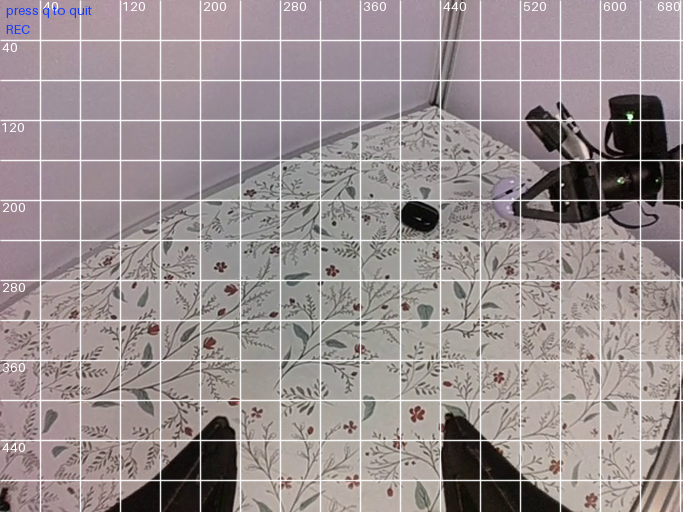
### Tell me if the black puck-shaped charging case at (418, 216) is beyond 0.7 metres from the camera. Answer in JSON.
{"result": false}

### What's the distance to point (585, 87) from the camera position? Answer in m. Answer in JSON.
{"result_m": 0.534}

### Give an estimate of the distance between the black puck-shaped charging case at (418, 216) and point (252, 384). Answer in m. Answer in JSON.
{"result_m": 0.307}

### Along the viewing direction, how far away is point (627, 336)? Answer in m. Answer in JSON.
{"result_m": 0.391}

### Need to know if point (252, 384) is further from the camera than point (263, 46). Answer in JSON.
{"result": false}

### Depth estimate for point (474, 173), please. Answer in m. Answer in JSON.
{"result_m": 0.606}

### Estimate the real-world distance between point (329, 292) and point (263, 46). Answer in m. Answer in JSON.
{"result_m": 0.365}

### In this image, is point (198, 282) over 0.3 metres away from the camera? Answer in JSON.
{"result": true}

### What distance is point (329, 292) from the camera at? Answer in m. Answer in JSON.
{"result_m": 0.431}

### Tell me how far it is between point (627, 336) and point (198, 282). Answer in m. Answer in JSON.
{"result_m": 0.588}

